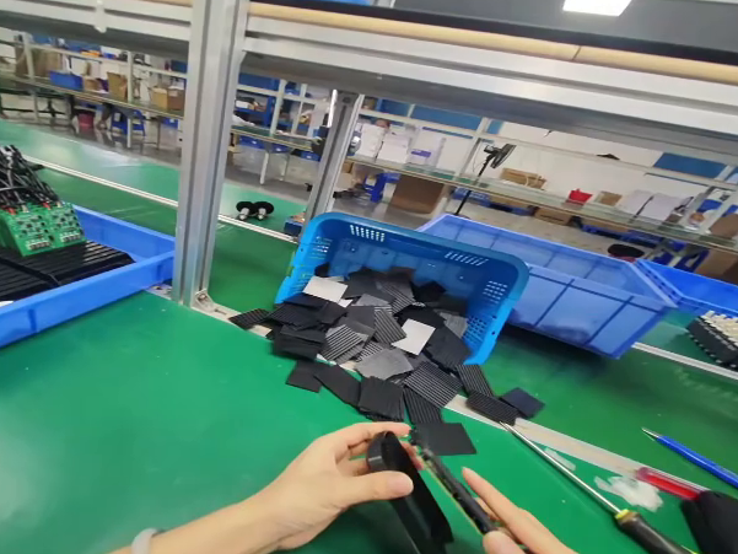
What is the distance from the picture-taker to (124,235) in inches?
26.55

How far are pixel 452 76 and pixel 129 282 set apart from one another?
548 millimetres

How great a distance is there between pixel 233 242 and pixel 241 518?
861 millimetres

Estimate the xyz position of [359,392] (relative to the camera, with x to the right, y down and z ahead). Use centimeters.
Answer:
(-1.5, 19.3, 49.8)

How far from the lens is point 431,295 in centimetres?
71.6

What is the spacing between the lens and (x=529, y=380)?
2.186ft

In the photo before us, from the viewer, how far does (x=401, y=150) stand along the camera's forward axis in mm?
3886

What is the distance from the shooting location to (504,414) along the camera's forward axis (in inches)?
21.51

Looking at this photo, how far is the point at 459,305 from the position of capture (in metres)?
0.70

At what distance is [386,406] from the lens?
486 millimetres

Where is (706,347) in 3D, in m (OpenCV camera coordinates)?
(0.764, 0.214, 0.993)

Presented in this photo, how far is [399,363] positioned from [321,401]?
0.14 metres

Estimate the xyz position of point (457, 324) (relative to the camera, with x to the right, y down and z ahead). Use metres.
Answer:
(0.144, 0.106, 0.683)

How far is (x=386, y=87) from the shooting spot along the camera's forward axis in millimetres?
762

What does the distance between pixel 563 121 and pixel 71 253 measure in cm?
88.8

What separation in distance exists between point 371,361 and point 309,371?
0.306ft

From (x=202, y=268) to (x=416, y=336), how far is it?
356 mm

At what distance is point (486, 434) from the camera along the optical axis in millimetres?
500
